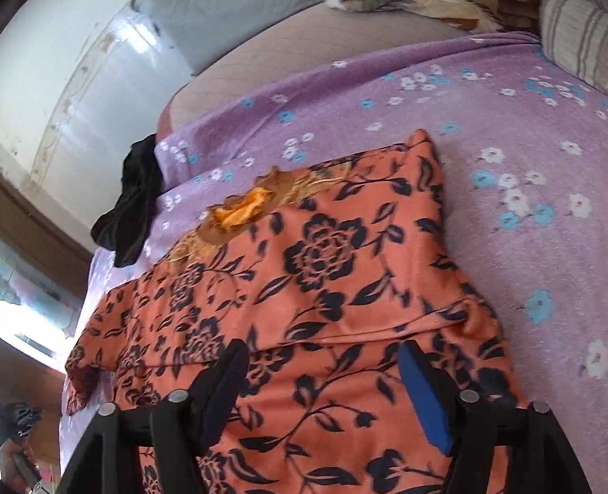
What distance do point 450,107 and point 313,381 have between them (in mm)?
337

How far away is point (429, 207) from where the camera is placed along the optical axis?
6.72 inches

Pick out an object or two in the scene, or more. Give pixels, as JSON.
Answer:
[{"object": "purple flowered bedsheet", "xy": [554, 147]}, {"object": "striped pillow", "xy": [593, 48]}, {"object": "grey pillow", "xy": [229, 4]}]

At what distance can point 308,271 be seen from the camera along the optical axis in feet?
0.700

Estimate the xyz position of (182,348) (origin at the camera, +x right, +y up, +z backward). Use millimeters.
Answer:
(-130, -104, -245)

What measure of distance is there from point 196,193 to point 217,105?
174 mm

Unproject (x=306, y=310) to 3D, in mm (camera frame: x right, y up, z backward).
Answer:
(1, -46, -189)

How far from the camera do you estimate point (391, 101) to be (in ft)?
1.110

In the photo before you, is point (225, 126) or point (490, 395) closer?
point (490, 395)

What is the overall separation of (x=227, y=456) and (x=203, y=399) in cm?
12.7

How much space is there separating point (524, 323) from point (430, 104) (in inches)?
11.64

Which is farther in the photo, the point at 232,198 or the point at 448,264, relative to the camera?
the point at 232,198

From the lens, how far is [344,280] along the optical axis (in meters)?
0.193

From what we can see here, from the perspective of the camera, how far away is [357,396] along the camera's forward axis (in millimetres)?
138

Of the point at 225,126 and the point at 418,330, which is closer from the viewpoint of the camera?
the point at 418,330

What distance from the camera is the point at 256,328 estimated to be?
204 millimetres

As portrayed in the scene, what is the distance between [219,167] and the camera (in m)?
0.465

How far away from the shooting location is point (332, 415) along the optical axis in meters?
0.142
